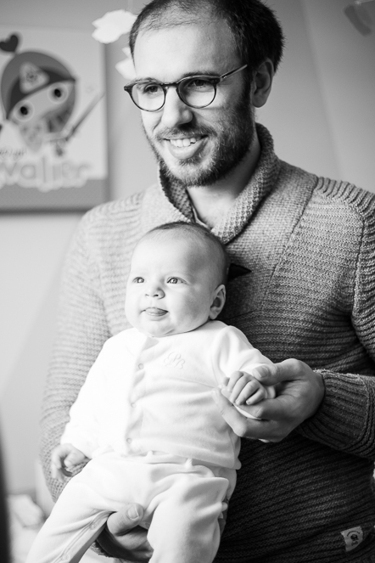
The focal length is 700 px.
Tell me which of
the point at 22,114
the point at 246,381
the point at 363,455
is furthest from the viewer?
the point at 22,114

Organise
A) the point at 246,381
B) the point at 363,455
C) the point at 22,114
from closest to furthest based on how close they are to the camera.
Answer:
the point at 246,381
the point at 363,455
the point at 22,114

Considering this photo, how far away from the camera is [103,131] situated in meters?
2.68

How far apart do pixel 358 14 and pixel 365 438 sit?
222 centimetres

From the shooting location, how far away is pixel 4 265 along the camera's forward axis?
2.62 m

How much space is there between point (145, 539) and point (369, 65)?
238 cm

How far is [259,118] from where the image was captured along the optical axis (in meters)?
2.87

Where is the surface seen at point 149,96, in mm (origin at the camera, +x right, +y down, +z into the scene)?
(-69, -340, 1283)

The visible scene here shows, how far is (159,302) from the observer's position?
3.87ft

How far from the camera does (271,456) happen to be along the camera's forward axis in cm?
123

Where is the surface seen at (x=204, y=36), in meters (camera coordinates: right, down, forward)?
(0.03, -0.44, 1.24)

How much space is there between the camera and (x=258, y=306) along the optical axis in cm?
127

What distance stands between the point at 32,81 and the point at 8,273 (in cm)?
72

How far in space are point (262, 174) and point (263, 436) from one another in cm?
51

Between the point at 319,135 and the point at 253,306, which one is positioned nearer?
the point at 253,306

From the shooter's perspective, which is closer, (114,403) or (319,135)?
(114,403)

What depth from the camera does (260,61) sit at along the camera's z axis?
1.33 meters

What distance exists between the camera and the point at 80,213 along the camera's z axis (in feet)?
8.86

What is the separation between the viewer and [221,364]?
1138 millimetres

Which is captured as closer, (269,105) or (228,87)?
(228,87)

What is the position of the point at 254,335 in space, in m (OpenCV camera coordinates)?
(0.12, 0.10, 1.26)

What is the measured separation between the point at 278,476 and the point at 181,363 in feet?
0.89

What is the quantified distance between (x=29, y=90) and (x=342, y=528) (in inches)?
77.7
